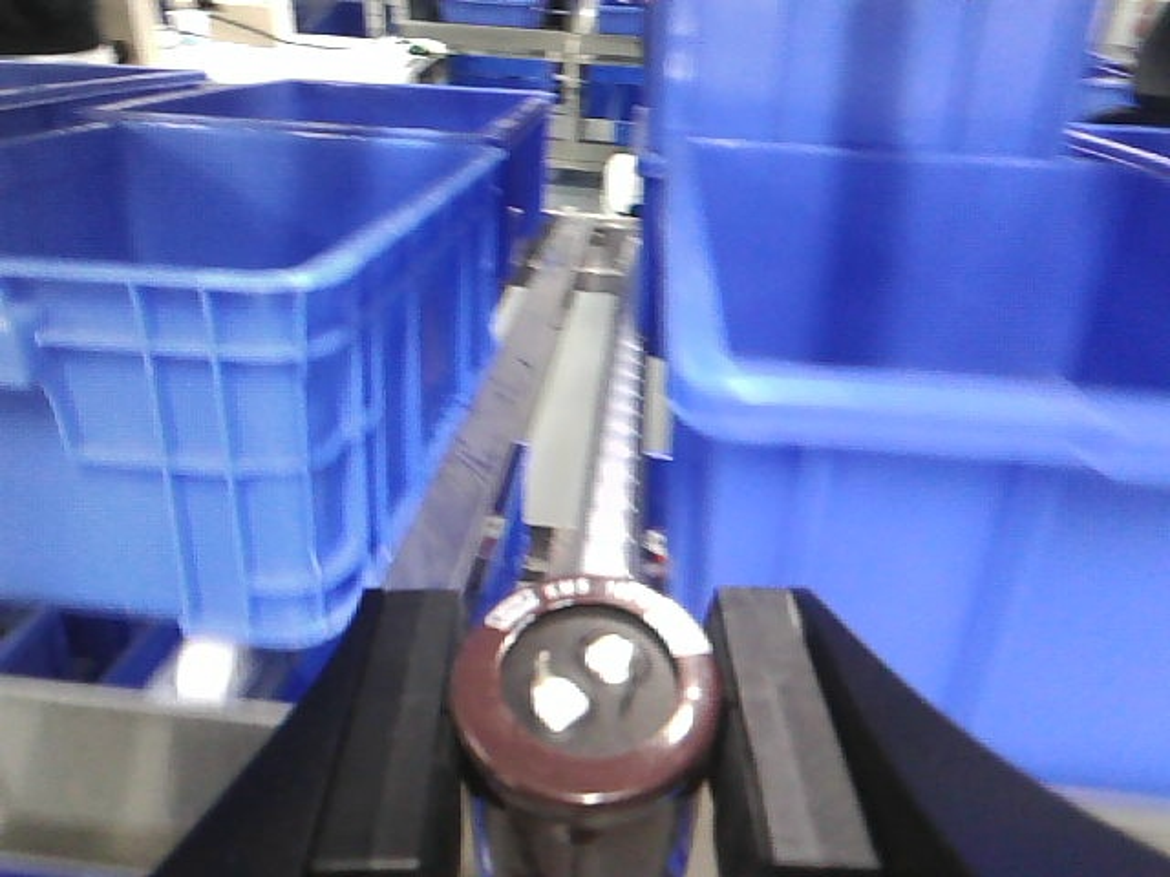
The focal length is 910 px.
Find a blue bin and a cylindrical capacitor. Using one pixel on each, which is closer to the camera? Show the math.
Blue bin: pixel (245, 342), depth ≈ 33.4 cm
Cylindrical capacitor: pixel (582, 684), depth ≈ 9.2 cm
Depths: 9.2 < 33.4
Closer: cylindrical capacitor
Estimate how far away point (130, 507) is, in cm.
36.4
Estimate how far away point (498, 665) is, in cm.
9.2
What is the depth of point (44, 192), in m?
0.637
